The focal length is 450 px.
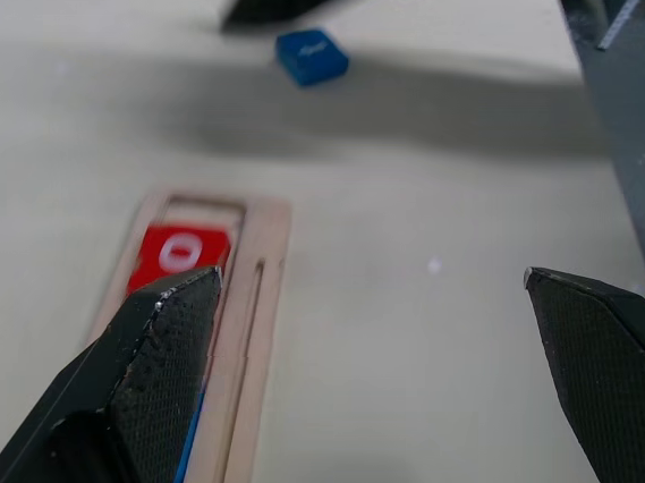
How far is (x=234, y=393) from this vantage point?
144mm

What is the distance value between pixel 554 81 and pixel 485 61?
42 mm

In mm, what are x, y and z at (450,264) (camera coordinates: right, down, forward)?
(51, 9, 178)

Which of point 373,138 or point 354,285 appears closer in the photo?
point 354,285

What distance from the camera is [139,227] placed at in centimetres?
17.5

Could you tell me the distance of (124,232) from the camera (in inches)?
6.89

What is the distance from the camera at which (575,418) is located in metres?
0.080

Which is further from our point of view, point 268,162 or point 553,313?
point 268,162

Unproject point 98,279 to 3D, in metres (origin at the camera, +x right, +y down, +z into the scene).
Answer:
(-0.082, 0.014, 0.164)

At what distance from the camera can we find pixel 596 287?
0.260 feet

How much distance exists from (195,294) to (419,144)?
0.155 meters

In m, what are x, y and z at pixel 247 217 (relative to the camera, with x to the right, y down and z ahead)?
(-0.030, -0.010, 0.179)

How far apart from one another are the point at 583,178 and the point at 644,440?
18.2 centimetres

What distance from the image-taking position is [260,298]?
162mm

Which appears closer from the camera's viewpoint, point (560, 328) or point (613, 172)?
point (560, 328)

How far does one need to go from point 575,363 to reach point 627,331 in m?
0.016

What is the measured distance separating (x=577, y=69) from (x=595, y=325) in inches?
9.77

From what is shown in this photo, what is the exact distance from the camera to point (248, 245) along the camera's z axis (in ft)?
0.567

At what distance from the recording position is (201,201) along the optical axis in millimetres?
184

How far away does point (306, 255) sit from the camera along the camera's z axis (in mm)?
175

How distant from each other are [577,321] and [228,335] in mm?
110

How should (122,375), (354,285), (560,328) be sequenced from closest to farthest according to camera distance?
(122,375)
(560,328)
(354,285)

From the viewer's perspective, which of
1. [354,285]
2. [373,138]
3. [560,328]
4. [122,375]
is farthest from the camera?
[373,138]
